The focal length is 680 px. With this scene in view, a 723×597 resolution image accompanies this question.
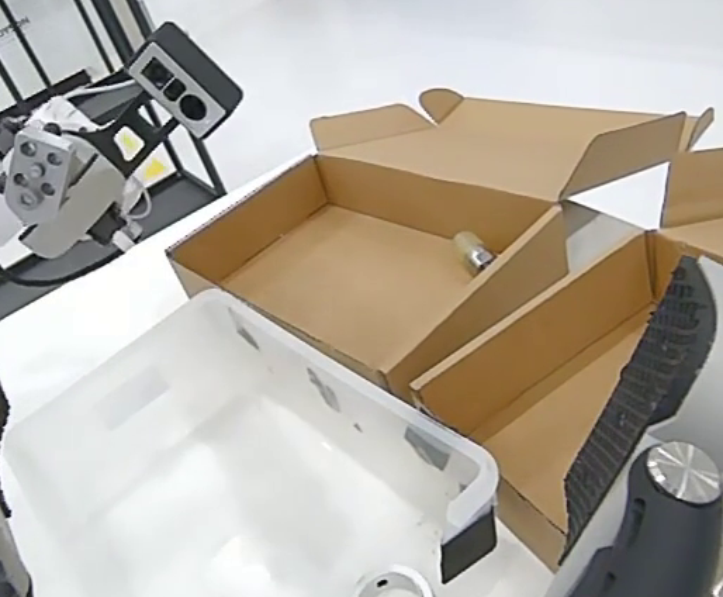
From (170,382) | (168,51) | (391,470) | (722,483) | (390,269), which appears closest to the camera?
(722,483)

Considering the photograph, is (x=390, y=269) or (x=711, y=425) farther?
(x=390, y=269)

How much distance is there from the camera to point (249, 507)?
49.4cm

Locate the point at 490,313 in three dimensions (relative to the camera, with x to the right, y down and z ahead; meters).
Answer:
(0.091, 0.014, 0.511)

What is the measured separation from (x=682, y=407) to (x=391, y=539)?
0.383 meters

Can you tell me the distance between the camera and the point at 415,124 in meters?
0.836

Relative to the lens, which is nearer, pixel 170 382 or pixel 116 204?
pixel 116 204

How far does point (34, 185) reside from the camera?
0.384 metres

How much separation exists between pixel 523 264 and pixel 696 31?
2.297 metres

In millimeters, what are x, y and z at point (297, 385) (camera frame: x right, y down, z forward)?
(-54, 70, 535)

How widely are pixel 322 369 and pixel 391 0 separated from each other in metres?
3.703

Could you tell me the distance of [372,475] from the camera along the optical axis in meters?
0.484

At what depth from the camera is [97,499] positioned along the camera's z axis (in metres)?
0.542

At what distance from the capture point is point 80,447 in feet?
1.692

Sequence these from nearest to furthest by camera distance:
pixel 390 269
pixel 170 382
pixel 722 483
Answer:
1. pixel 722 483
2. pixel 170 382
3. pixel 390 269

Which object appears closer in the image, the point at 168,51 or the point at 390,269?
the point at 168,51

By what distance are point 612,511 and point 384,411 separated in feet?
1.132

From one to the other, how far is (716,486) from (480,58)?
2894 millimetres

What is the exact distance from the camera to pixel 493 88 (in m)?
2.516

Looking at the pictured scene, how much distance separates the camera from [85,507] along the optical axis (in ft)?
1.772

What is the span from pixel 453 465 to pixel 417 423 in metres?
0.030

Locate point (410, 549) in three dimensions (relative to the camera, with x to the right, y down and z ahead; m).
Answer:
(0.027, 0.156, 0.431)

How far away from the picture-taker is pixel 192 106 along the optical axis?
1.373ft
